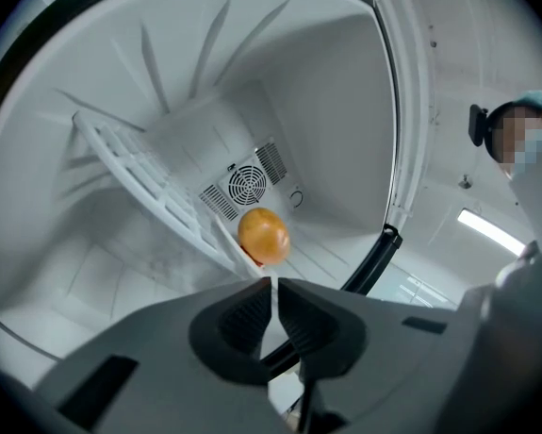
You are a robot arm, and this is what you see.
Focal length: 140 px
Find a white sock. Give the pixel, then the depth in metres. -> This photo doesn't show any white sock.
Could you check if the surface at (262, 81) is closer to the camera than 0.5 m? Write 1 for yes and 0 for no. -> 1
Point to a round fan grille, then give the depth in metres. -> (248, 185), 0.275 m
